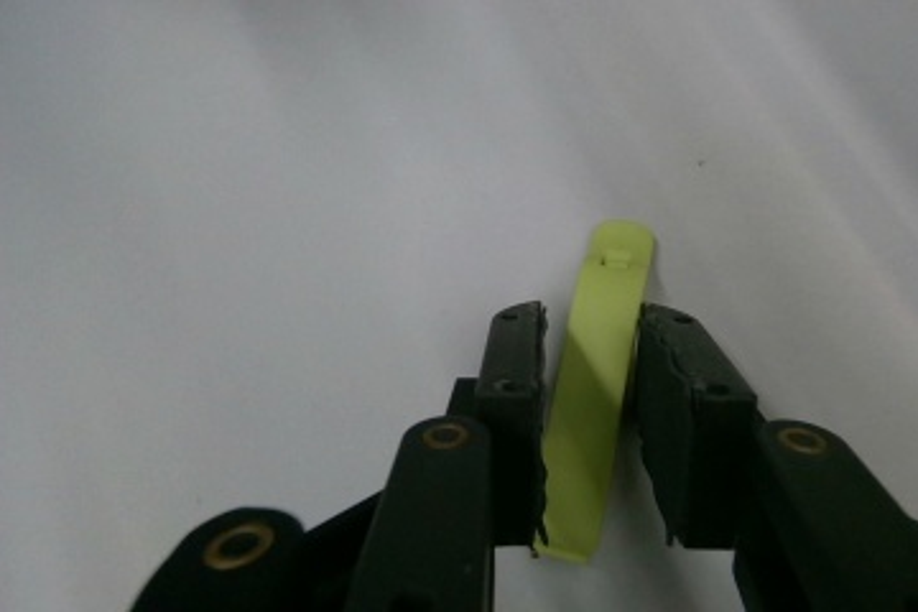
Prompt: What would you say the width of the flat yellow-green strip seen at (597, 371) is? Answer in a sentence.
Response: A gripper closing on the flat yellow-green strip seen at (597, 371) needs an opening of about 1.1 cm.

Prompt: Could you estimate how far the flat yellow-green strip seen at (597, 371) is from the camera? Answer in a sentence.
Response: The range from the camera to the flat yellow-green strip seen at (597, 371) is 8.9 cm.

